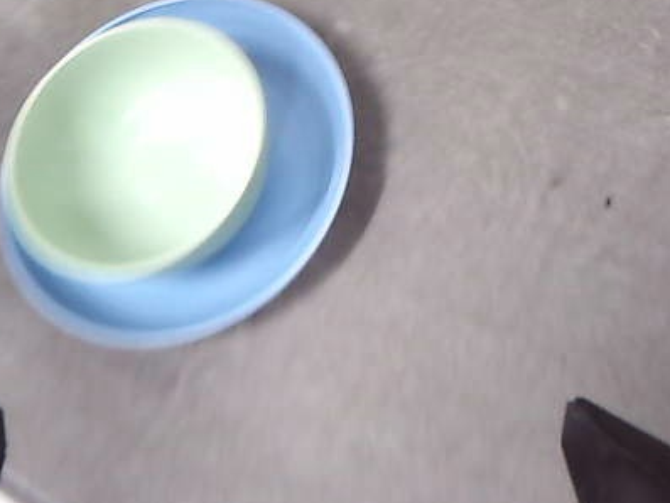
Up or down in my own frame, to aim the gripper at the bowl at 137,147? It's down.
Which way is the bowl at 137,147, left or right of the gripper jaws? Left, I think.
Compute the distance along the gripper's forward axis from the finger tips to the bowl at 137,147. 0.307 metres in the pointing direction.
